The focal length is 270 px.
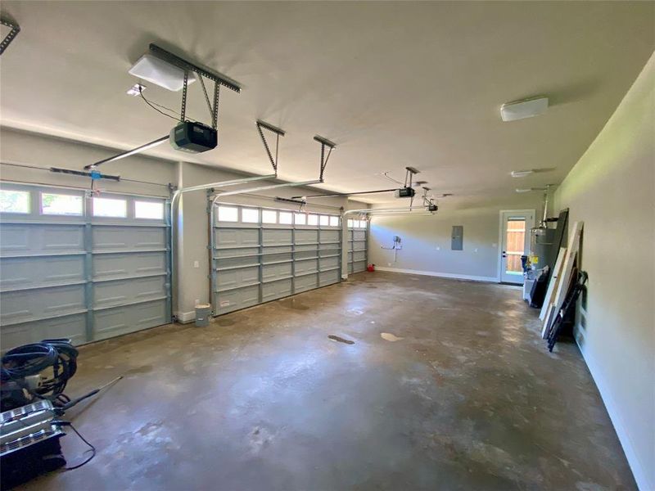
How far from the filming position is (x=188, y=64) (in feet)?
5.62

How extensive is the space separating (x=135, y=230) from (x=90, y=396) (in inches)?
95.4

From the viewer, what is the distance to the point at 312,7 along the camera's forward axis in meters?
1.27

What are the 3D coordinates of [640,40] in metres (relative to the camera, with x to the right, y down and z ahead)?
(1.68, -1.10, 1.45)

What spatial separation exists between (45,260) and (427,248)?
10.1 m

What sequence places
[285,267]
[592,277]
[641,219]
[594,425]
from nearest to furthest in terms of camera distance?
[641,219], [594,425], [592,277], [285,267]

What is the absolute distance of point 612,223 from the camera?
2570 millimetres

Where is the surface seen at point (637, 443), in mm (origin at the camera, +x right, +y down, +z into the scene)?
(2043, 1303, 1783)

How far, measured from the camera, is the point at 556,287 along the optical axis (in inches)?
175

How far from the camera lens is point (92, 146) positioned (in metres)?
3.65

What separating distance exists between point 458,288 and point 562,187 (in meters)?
3.52

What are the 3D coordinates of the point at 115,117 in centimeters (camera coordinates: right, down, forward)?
(-204, -124, 261)

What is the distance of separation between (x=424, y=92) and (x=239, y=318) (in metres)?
4.55

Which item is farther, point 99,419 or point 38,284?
point 38,284

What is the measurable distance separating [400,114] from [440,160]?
6.01ft

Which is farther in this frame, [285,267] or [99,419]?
[285,267]

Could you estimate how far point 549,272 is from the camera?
570 centimetres

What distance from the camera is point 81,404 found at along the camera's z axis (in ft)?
8.13

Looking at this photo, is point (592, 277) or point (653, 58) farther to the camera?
point (592, 277)

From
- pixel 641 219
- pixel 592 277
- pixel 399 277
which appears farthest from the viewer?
pixel 399 277

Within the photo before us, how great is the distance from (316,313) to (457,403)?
127 inches

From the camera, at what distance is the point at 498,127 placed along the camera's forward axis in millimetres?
2668

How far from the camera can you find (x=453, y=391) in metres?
2.75
